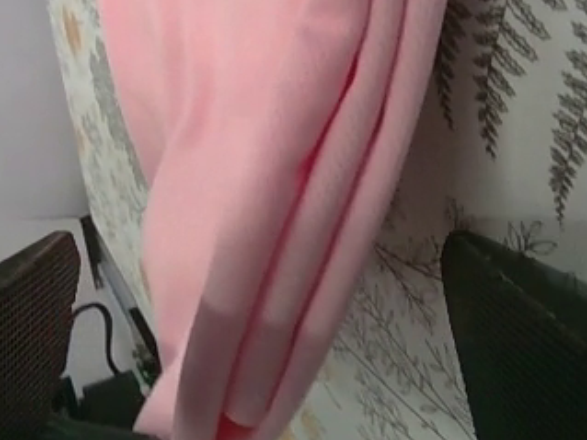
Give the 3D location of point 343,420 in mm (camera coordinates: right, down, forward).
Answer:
(16, 65, 244)

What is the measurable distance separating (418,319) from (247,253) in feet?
0.215

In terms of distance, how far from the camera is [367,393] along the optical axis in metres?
0.220

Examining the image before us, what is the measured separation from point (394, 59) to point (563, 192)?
0.035 meters

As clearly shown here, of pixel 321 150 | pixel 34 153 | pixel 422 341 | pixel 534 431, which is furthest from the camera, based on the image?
pixel 34 153

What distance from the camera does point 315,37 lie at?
0.394 ft

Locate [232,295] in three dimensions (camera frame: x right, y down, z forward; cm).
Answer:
(-1.1, 1.3, 13.1)

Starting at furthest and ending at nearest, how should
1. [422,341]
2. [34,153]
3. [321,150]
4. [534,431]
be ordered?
[34,153] → [422,341] → [321,150] → [534,431]

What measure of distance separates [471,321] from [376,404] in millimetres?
89

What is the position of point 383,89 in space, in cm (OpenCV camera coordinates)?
(1.5, -2.2, 12.3)

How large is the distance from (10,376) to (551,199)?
0.303 ft

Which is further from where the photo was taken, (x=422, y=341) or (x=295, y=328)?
(x=422, y=341)

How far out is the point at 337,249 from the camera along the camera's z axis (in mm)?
132

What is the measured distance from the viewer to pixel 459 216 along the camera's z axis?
15.0 centimetres

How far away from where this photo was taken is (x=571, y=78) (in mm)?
111

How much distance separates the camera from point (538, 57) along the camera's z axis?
0.382ft

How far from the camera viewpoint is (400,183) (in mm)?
167

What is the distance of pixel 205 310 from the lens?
133mm

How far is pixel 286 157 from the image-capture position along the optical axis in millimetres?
124

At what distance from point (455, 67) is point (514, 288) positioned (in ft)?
0.149

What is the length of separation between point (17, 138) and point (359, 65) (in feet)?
2.286

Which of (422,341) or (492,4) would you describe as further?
(422,341)

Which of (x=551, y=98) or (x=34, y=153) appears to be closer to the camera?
(x=551, y=98)
